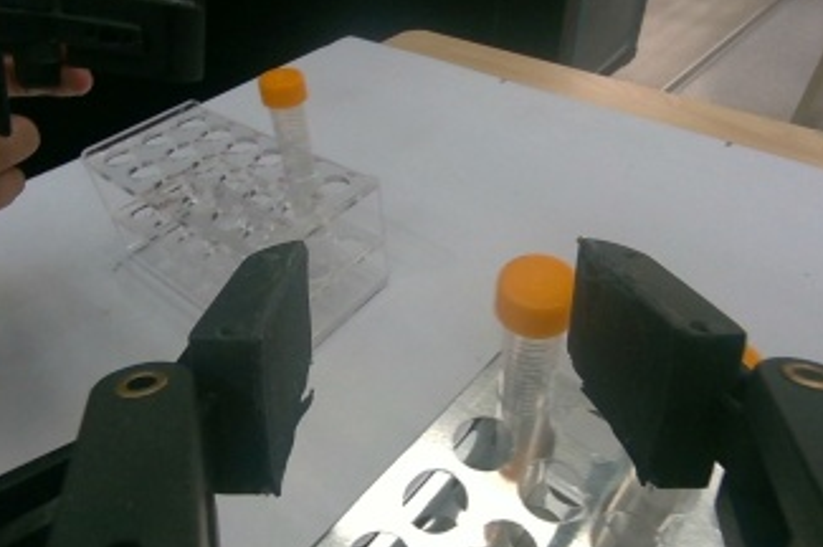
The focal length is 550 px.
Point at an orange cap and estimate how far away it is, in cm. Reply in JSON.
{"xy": [535, 287], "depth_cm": 13.8}
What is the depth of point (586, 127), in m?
0.441
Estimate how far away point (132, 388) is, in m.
0.071
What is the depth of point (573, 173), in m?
0.395
